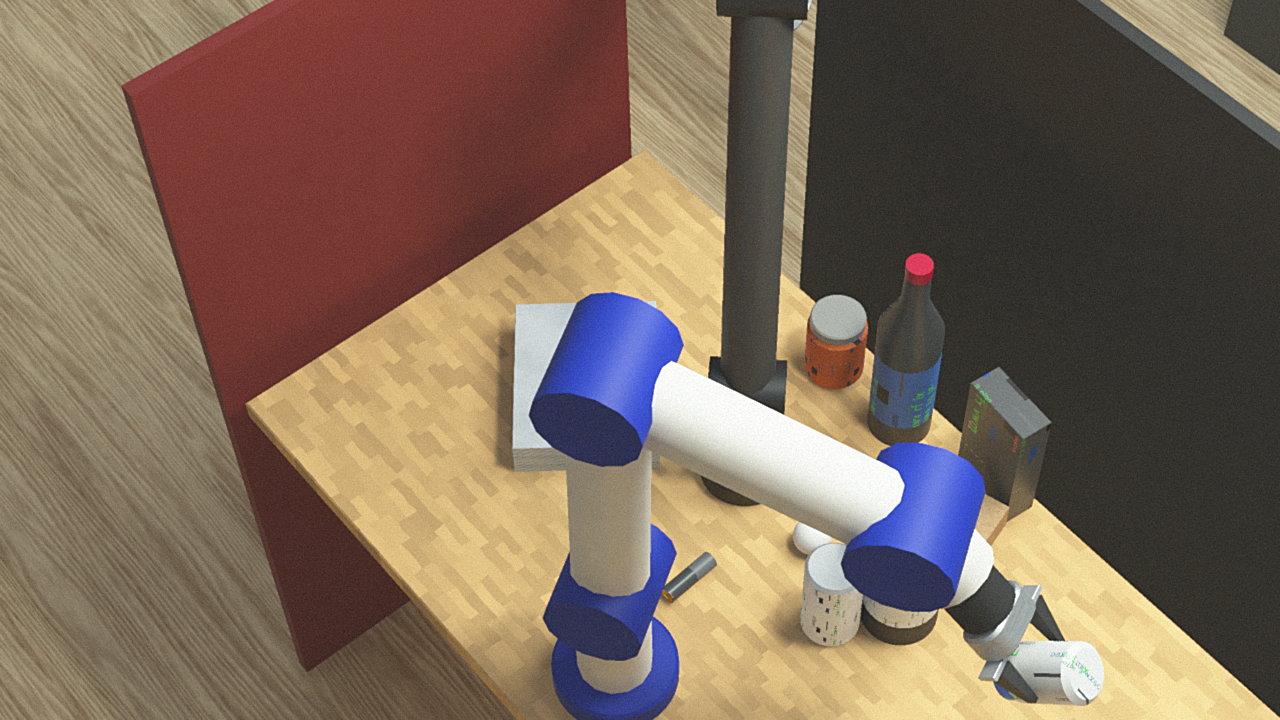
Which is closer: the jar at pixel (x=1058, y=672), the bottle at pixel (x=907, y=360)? Looking at the jar at pixel (x=1058, y=672) and the bottle at pixel (x=907, y=360), what sits nearer the lens is the jar.
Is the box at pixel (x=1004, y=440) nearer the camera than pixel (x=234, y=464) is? yes
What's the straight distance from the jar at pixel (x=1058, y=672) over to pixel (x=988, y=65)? From the jar at pixel (x=1058, y=672) to pixel (x=988, y=65) it is 0.92 m.
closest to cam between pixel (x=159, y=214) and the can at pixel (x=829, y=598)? Between pixel (x=159, y=214) and the can at pixel (x=829, y=598), the lens is nearest to the can at pixel (x=829, y=598).
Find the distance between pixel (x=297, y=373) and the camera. The distance between the lens and pixel (x=297, y=373) is 2.67 m.
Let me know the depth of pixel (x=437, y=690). From the lens, pixel (x=437, y=690) is about 3.24 m away.
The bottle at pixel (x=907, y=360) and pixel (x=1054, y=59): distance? The 3D distance between the bottle at pixel (x=907, y=360) and pixel (x=1054, y=59) comes to 0.43 m.
